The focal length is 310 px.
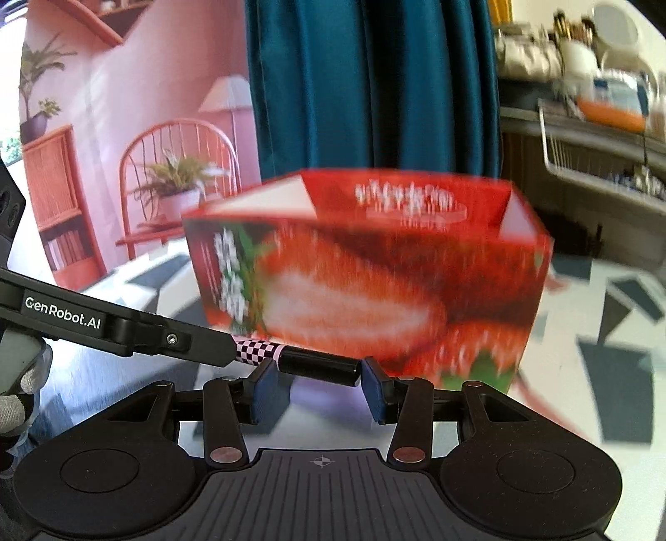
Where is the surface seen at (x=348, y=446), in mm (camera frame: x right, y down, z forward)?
(19, 102, 185)

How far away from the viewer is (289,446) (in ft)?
0.62

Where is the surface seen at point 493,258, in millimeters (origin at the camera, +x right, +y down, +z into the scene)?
(99, -18, 156)

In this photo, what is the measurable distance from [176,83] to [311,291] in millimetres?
953

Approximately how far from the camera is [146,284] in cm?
44.0

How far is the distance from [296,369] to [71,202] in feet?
3.32

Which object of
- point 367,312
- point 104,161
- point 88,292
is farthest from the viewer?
point 104,161

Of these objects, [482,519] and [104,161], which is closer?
[482,519]

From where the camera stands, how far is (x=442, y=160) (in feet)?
1.58

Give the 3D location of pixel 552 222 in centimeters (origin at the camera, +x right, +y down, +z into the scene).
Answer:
(67.5, -19.7, 69.7)

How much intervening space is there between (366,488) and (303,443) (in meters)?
0.16

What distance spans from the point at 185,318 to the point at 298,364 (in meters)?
0.24

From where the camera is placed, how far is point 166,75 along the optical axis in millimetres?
721

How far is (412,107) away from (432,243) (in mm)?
419

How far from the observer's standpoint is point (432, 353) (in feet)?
0.67

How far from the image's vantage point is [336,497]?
0.04 m

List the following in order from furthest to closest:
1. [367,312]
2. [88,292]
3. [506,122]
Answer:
[506,122] > [88,292] > [367,312]

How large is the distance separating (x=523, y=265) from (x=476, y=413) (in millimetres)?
120

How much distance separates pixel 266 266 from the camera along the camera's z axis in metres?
0.24

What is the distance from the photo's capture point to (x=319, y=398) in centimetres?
22.7

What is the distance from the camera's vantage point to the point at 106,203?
0.79 m

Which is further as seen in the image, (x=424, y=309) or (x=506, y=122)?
(x=506, y=122)

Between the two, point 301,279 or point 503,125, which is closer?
point 301,279
